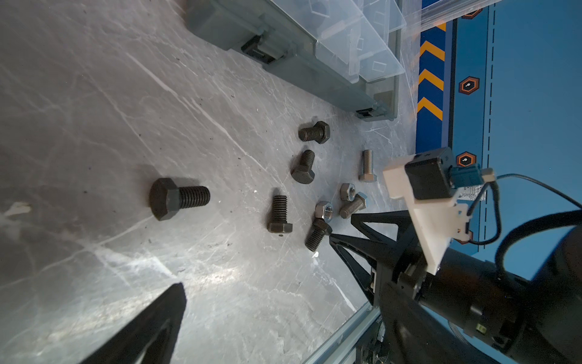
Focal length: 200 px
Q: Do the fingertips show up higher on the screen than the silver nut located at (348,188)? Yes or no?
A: no
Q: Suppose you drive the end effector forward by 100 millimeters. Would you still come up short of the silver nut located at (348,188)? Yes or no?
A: yes
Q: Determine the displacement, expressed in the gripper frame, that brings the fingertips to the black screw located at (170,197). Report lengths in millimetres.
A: 65 to the left; 24 up; 42 forward
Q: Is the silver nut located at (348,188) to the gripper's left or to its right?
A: right
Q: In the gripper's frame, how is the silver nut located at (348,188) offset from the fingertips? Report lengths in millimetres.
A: 97 to the right; 57 down; 194 forward
